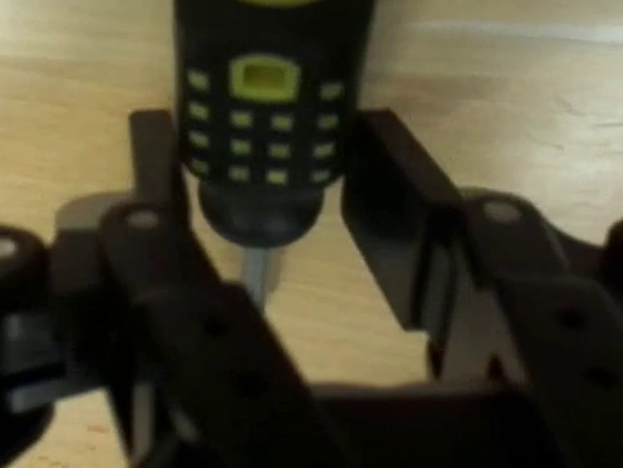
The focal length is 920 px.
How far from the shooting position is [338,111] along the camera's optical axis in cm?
14.8

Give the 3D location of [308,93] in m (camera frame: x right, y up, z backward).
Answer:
(-0.001, 0.021, -0.142)

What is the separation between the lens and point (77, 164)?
0.655 ft

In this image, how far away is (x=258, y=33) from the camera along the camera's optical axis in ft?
0.441

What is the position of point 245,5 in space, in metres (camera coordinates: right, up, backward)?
(-0.010, 0.034, -0.135)

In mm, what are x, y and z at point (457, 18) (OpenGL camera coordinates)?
(27, 40, -176)

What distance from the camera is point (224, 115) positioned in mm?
145

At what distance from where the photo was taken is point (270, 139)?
14.8cm

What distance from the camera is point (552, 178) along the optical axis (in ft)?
0.666

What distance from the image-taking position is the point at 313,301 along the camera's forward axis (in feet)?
0.782

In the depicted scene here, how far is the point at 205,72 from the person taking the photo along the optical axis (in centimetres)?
14.0

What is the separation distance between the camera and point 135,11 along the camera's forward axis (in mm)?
173
